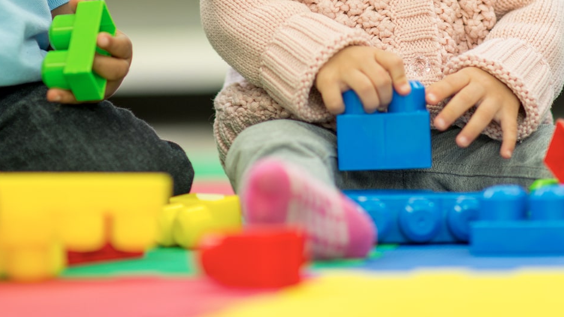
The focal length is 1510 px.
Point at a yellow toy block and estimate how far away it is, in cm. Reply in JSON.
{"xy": [63, 220], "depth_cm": 89.0}
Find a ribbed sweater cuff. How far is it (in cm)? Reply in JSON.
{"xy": [303, 61], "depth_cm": 119.4}
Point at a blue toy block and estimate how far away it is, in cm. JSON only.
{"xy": [418, 214], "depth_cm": 107.0}
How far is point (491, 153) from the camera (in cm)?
126.8
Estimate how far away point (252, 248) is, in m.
0.837
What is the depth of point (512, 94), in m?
1.228
